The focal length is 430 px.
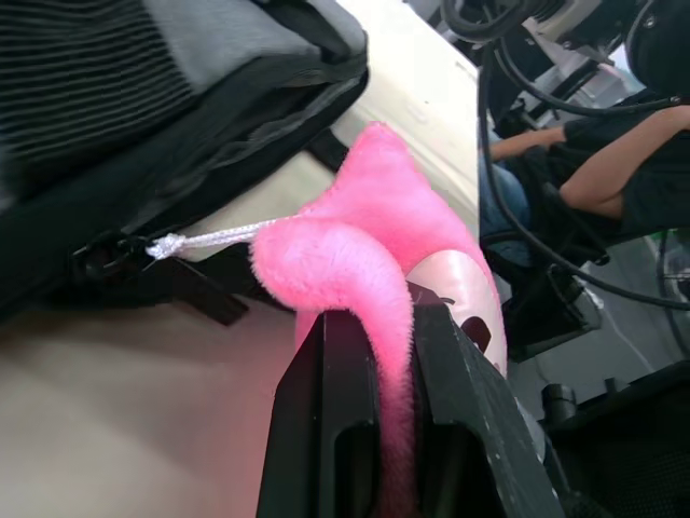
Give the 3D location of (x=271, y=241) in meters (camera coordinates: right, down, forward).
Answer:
(-0.013, -0.003, 0.074)

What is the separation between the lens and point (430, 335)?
0.220ft

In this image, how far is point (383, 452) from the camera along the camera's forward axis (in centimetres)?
6.1

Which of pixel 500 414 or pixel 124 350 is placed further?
pixel 124 350

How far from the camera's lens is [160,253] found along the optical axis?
121mm

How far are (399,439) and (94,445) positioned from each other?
0.299 feet

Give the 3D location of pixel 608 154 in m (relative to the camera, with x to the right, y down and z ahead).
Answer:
(0.571, -0.222, 0.908)

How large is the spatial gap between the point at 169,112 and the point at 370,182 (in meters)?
0.054

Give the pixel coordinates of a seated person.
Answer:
(604,162)

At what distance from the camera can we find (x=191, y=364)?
13.4 centimetres

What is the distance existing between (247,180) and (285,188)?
0.124 ft

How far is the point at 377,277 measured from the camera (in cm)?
6.9

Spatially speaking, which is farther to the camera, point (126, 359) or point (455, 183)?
point (455, 183)

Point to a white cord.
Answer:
(205, 237)

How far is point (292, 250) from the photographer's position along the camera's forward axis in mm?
72

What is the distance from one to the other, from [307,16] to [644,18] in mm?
173

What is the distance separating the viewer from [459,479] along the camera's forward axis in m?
0.058

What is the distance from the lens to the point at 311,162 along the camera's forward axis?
0.791ft

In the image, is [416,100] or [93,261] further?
[416,100]
